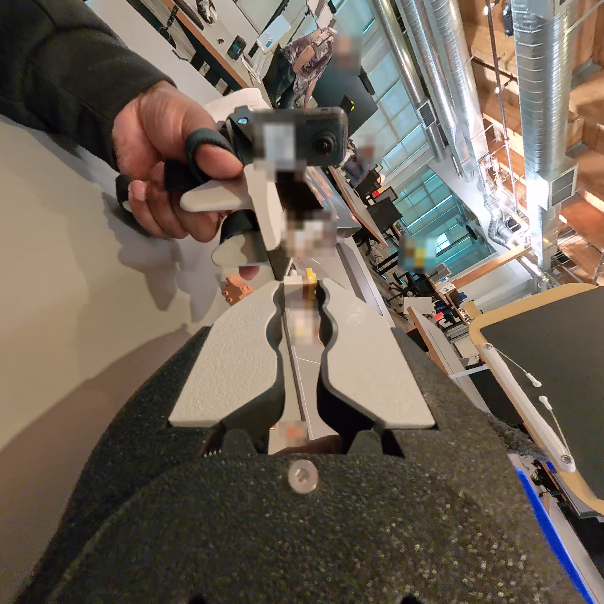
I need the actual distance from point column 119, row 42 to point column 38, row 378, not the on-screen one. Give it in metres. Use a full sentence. From point column 119, row 42 to point column 38, row 378 it is 0.243 meters.
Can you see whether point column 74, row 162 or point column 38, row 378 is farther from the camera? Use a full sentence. Between point column 74, row 162 and point column 38, row 378, the more distant from the lens is point column 74, row 162.
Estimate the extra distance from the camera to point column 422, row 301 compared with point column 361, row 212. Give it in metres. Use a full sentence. From the camera, point column 422, row 301 is more distant than point column 361, row 212 by 1.558 meters.
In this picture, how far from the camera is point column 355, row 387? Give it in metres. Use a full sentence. From the lens, point column 355, row 387 is about 0.072 meters away.
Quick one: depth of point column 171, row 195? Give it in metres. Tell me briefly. Point column 171, row 195 sits 0.184 meters from the camera.
